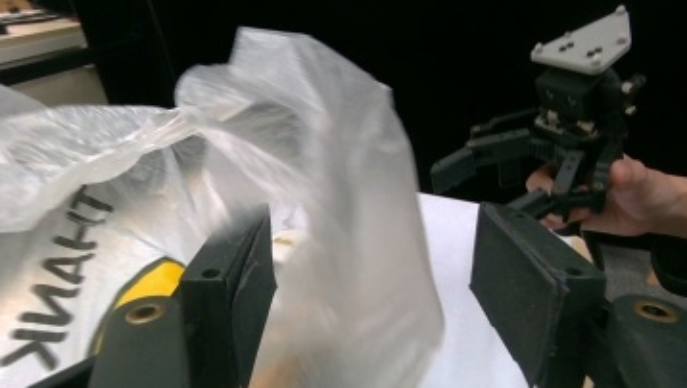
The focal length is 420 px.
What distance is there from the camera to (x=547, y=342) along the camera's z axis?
0.243ft

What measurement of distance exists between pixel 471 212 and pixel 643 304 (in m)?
0.52

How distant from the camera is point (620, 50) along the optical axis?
0.27 m

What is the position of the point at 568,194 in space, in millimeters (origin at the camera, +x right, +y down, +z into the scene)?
(159, 1, 296)

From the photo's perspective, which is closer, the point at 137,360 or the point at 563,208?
the point at 137,360

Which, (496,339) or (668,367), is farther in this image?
(496,339)

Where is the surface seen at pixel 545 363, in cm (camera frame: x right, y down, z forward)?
(3.7, 3.1, 7.5)

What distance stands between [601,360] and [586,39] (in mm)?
275

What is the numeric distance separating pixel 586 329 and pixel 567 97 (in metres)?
0.25

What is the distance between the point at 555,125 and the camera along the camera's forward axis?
30.7cm

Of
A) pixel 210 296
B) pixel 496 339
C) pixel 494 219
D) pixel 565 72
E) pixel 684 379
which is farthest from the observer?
pixel 496 339

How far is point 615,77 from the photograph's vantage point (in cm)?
27.2

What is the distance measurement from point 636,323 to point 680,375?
0.01m

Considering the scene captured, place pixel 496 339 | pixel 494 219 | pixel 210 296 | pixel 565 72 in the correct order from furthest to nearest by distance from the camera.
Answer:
pixel 496 339 → pixel 565 72 → pixel 494 219 → pixel 210 296

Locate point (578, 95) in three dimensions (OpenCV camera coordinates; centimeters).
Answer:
(15.1, -6.4, 27.2)

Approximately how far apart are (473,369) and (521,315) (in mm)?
311

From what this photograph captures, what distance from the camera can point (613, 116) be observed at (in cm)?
28.1

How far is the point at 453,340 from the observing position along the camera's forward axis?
0.38m

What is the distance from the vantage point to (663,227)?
0.35 metres

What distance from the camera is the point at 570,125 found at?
0.30 meters

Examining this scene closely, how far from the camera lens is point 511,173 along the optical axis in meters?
0.36

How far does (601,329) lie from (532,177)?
0.991ft

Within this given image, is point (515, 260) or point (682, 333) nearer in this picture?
point (682, 333)
